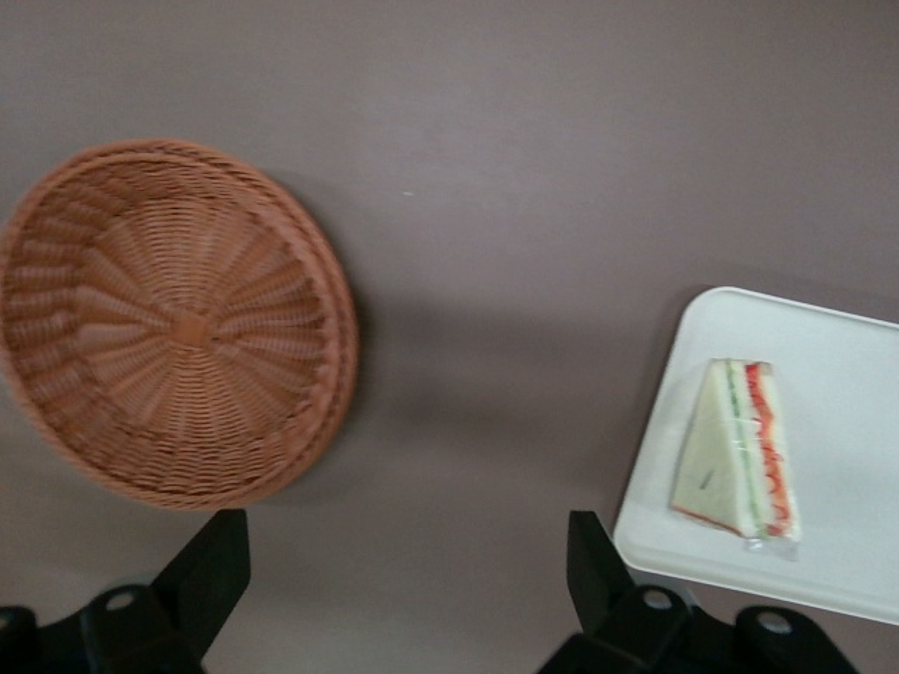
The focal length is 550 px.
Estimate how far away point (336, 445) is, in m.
0.491
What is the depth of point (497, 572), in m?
0.514
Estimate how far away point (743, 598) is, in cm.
50.6
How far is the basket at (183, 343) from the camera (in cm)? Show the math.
Actual size ≈ 29.3 cm
Edge pixels: (179, 141), (179, 509)
Size in the image = 509 - 141 = 368 px
Depth = focal length × actual size / size in the image = 550 × 29.3 / 368 = 43.8 cm
